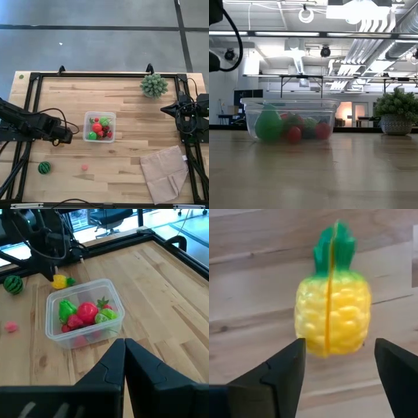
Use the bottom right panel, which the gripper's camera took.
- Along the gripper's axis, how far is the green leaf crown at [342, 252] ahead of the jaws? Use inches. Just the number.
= 0.8
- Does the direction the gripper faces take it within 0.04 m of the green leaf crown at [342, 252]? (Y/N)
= N
